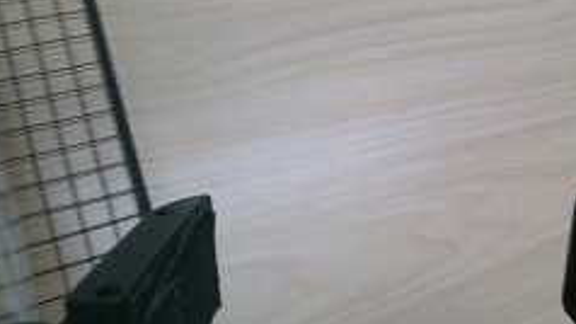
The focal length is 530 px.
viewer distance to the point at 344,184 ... 26.8cm
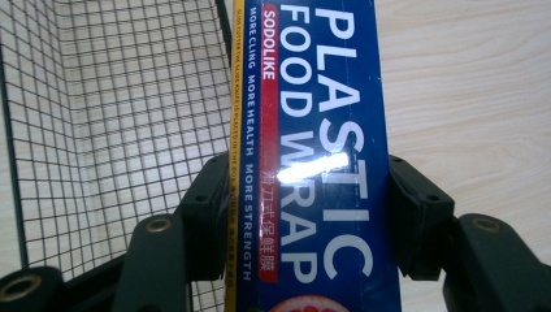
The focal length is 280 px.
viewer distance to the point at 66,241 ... 23.5cm
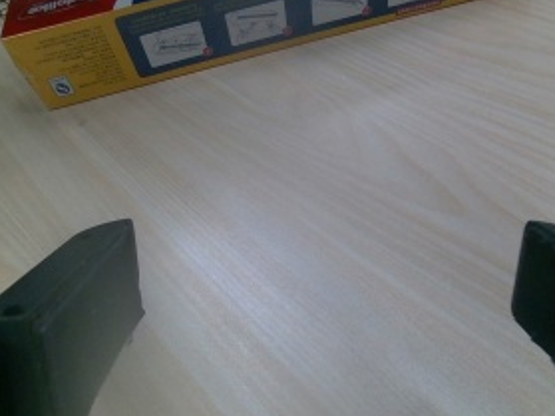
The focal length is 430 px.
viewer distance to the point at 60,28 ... 24.0cm
